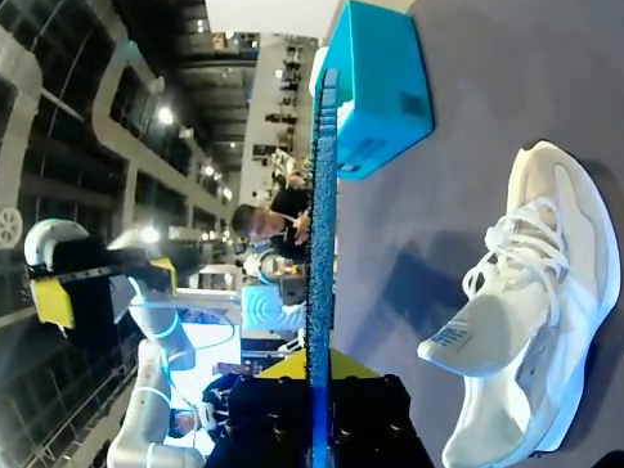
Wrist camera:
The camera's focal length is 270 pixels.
| lens-to-spot at pixel (x=409, y=300) distance | 46 cm. |
| the spot at pixel (x=402, y=234) depth (from camera) | 50 cm. |
| real distance the spot at pixel (x=409, y=300) to the spot at pixel (x=402, y=234) | 13 cm. |
| viewer distance to the spot at pixel (x=467, y=361) | 11 cm. |
| distance to the spot at pixel (x=166, y=53) minus distance to the spot at pixel (x=516, y=256) | 547 cm. |
